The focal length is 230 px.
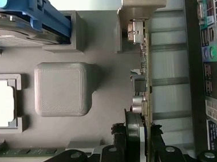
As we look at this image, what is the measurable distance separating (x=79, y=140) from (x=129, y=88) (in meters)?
0.08

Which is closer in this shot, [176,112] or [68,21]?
[68,21]

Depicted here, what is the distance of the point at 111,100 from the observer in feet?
0.85

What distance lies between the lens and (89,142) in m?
0.26

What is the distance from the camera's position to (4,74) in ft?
0.83

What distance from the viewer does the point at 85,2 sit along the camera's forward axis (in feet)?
0.85

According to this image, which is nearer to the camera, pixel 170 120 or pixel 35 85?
pixel 35 85

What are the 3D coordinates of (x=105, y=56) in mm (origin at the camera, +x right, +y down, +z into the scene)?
(-4, -28, 257)

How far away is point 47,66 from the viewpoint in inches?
4.74

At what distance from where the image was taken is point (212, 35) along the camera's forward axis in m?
0.21

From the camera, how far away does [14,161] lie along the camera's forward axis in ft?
0.89

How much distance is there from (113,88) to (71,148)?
79mm

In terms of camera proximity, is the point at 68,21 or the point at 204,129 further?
the point at 204,129

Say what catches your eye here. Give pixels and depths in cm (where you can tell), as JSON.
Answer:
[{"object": "blue clip", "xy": [27, 4], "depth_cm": 11.2}, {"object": "gpu", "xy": [144, 69]}]

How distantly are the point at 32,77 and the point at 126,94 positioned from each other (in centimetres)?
10.9

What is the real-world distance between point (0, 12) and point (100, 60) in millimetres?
154

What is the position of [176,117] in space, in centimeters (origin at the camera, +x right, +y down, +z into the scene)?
(8.0, 4.3, 26.3)

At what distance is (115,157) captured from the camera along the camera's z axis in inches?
3.95
